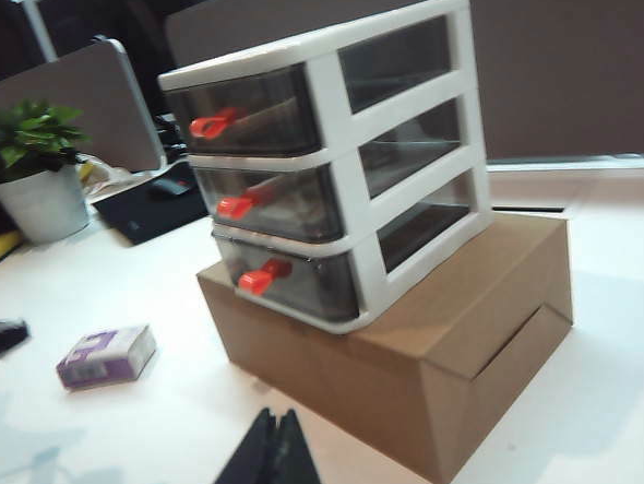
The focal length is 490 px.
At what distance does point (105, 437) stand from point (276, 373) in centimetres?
15.0

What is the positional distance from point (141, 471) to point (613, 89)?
0.624 meters

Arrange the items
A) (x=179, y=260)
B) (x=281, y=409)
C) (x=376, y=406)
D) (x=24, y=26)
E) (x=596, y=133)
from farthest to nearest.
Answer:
(x=24, y=26) > (x=179, y=260) > (x=596, y=133) > (x=281, y=409) > (x=376, y=406)

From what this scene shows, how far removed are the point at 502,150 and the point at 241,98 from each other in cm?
53.1

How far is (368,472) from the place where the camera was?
1.021 ft

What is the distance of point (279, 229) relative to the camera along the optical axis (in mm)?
298

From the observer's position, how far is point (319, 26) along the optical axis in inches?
30.70

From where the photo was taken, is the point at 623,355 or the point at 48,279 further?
the point at 48,279

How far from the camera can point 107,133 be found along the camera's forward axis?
1.299 meters

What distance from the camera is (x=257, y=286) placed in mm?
314

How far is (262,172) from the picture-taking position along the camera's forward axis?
10.93 inches

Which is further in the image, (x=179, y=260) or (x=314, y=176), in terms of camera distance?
(x=179, y=260)

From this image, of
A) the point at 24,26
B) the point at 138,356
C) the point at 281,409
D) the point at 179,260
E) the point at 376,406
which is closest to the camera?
the point at 376,406

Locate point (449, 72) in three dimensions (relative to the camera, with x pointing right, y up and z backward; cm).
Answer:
(8.2, 10.9, -31.9)

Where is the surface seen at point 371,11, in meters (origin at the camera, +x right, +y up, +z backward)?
(0.072, 0.332, -0.714)

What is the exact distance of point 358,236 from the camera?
276mm

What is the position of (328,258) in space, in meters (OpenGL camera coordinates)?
(0.003, -0.009, -0.278)

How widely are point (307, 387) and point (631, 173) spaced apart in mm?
502

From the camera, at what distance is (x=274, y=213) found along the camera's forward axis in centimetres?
29.5

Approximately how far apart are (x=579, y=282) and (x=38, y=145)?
0.873m

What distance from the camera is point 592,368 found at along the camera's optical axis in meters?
0.342

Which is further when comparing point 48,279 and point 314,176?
point 48,279

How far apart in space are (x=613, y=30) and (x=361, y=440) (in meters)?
0.524
